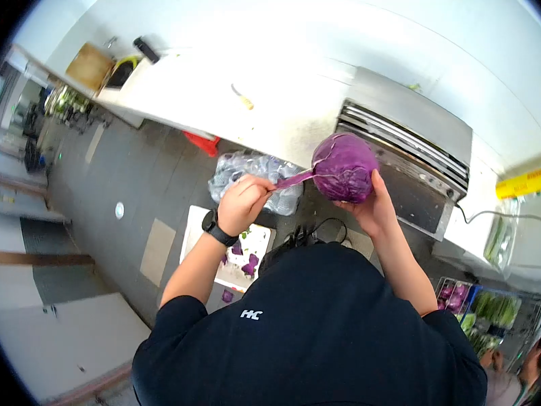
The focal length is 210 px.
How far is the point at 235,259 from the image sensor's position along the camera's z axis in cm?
149.2

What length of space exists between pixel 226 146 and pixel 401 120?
1.457 m

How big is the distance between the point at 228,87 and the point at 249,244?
1077mm

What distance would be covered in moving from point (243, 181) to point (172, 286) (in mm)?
257

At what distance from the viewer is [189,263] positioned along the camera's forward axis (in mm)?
367

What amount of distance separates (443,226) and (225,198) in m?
0.682

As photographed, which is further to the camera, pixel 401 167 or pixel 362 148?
pixel 401 167

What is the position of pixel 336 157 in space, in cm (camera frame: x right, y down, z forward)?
(10.6, -7.4, 32.0)

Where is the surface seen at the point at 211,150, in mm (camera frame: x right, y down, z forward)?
(-507, -451, 1692)

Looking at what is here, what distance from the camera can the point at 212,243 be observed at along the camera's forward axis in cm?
36.9

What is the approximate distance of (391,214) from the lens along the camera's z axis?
0.330 metres

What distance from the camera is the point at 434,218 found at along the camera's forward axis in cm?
50.8

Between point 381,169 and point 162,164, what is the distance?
1950mm

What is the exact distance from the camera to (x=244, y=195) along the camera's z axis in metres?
0.340

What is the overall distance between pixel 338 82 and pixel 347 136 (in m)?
0.618

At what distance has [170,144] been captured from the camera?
6.214 feet

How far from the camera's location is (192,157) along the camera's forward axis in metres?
1.809

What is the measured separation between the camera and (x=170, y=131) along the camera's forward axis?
192.0 cm

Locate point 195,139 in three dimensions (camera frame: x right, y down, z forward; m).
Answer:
(-0.694, -0.582, 1.760)
